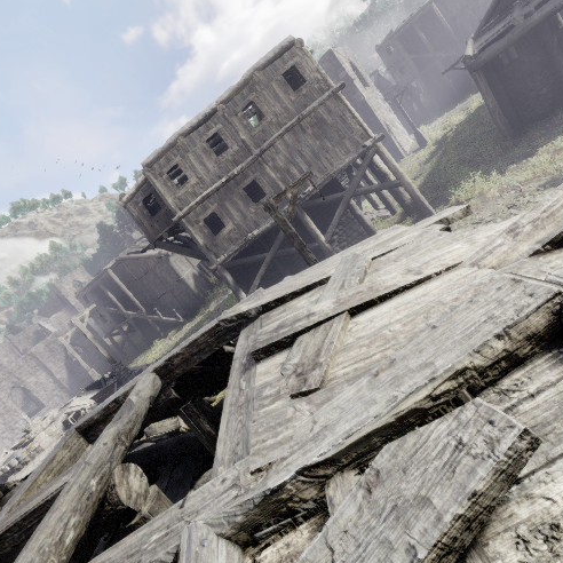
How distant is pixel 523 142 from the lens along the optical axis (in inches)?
692

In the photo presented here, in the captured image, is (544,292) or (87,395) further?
(87,395)

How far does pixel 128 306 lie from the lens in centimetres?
3929

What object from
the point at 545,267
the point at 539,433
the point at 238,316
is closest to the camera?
the point at 539,433

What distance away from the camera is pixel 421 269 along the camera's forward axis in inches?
141

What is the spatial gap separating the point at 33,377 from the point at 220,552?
46761mm

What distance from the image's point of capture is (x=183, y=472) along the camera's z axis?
31.7ft

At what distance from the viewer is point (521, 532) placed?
132cm

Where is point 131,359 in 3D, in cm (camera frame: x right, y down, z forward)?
(-1718, 882, 4069)

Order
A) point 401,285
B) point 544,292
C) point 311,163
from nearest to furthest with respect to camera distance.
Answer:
1. point 544,292
2. point 401,285
3. point 311,163

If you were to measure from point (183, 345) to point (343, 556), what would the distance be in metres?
5.62

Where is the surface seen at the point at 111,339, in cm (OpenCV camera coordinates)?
(-1941, 650, 4054)

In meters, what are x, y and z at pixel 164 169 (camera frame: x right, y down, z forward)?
(-5.47, -5.19, 16.48)

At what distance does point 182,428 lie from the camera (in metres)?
13.3

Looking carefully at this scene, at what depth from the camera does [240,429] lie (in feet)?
8.53

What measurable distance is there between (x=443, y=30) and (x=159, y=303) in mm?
43965

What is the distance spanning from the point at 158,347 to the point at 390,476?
111 ft

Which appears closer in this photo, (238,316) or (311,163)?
(238,316)

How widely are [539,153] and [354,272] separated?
14945 mm

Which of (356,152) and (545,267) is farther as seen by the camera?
(356,152)

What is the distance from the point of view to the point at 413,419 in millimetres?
1784

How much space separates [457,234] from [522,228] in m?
1.16

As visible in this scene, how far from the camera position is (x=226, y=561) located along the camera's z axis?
1.79 metres
